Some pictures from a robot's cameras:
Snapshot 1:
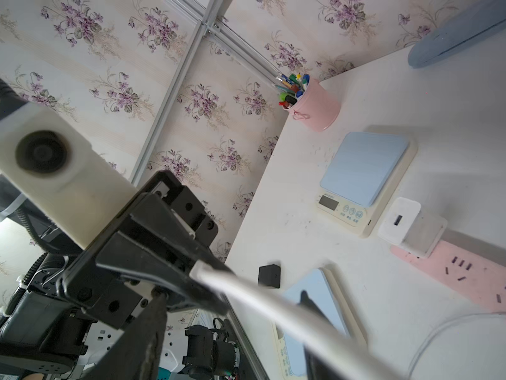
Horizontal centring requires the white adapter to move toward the left.
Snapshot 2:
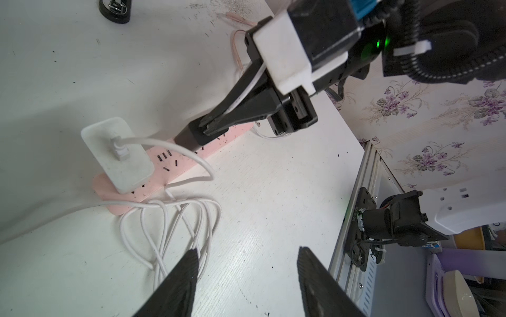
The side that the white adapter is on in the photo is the left.
